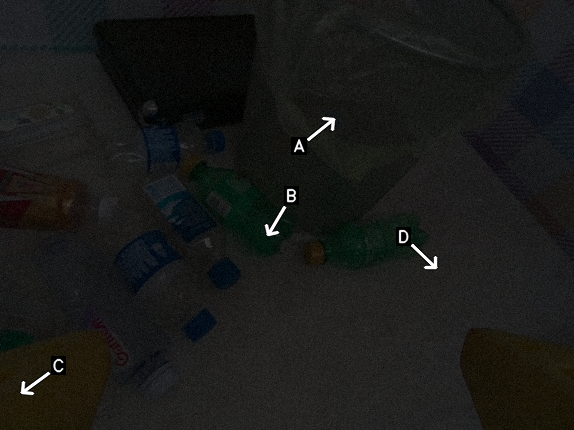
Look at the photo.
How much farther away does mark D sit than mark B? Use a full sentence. Seen from the camera, mark D lies further off than mark B by about 10.6 centimetres.
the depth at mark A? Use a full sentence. The range from the camera to mark A is 29.4 centimetres.
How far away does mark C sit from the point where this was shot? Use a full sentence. From where the picture was taken, mark C is about 6.4 centimetres away.
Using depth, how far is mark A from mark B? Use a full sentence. From mark A to mark B it is 16.1 centimetres.
